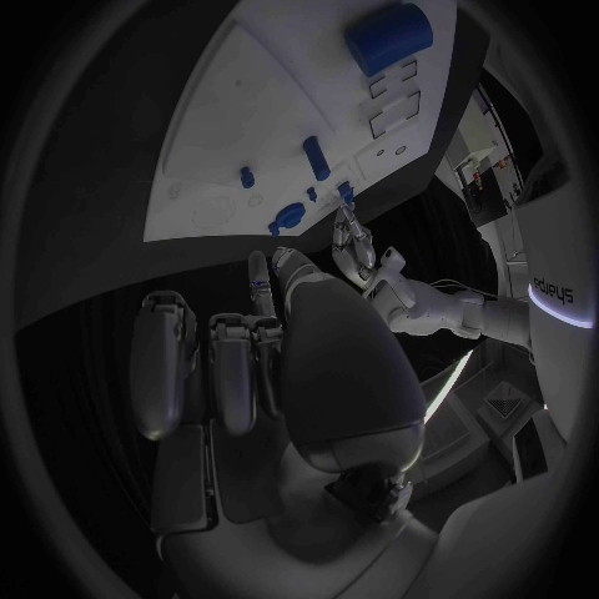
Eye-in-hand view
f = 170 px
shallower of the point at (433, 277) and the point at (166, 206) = point at (166, 206)
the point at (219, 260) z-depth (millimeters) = 377
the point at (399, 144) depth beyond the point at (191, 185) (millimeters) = 55
